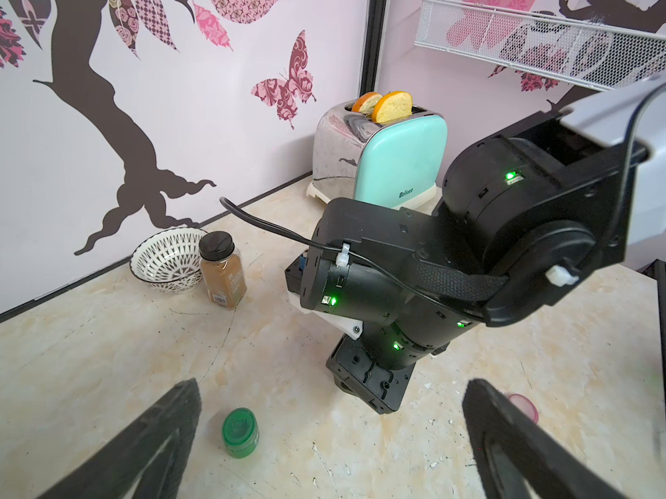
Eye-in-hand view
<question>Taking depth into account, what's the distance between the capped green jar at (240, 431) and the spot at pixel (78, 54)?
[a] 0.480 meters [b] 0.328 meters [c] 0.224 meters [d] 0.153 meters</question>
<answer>[a]</answer>
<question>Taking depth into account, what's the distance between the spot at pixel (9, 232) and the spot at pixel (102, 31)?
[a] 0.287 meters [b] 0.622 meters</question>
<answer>[a]</answer>
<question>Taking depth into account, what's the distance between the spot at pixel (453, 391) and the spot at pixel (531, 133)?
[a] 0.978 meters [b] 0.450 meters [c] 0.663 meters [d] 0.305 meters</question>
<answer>[d]</answer>
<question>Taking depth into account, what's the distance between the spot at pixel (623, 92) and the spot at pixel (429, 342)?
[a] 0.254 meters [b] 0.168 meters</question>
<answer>[b]</answer>
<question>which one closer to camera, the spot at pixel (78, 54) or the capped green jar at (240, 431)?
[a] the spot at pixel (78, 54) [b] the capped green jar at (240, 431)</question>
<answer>[b]</answer>
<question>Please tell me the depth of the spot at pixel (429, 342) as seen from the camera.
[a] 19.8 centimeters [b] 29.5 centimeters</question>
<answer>[a]</answer>
